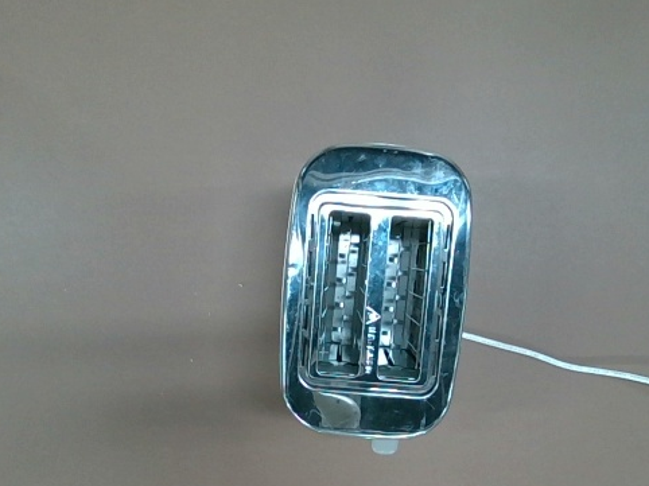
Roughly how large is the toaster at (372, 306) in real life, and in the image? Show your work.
Actual size ~ 24.7 cm
Edge pixels: (362, 435), (386, 146)
Size in the image = sqrt((386 - 362)**2 + (435 - 146)**2) = 290 px
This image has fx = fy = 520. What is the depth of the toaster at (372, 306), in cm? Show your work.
Distance = focal length * actual size / size in the image = 520 * 24.7 / 290 = 44.3 cm
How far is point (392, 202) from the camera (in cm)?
43.0
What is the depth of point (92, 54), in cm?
58.9
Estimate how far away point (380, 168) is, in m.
0.43
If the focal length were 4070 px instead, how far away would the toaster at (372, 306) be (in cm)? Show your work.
Distance = focal length * actual size / size in the image = 4070 * 24.7 / 290 = 346.7 cm
